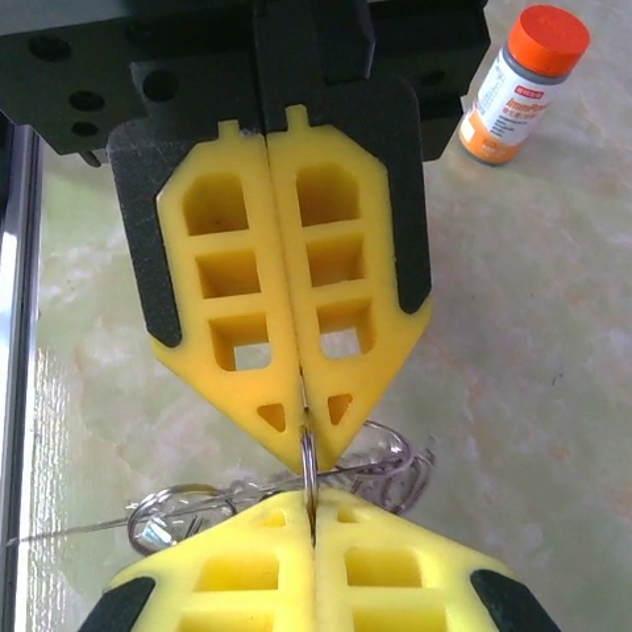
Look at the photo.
Q1. The vial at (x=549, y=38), left of the hand or right of it?
A1. Pretty sure it's right.

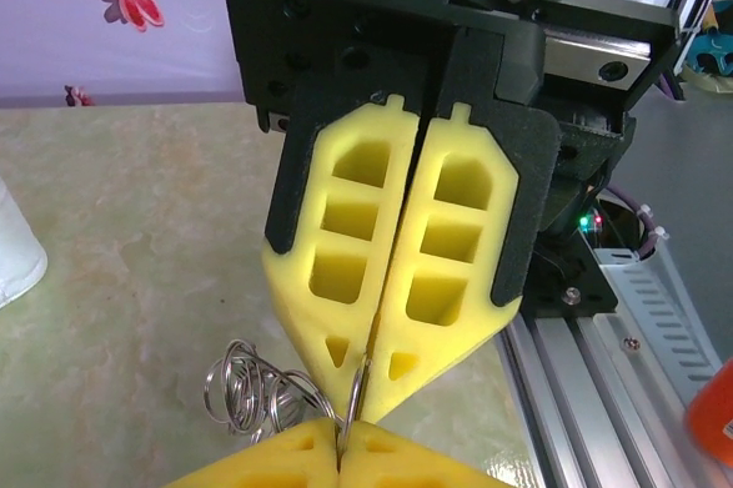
Q2. The orange-capped vial, left of the hand or right of it?
A2. Pretty sure it's right.

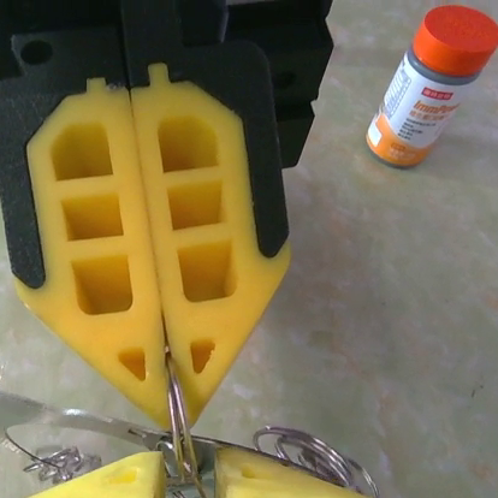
Q3. The orange-capped vial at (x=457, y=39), left of the hand or right of it?
A3. Pretty sure it's right.

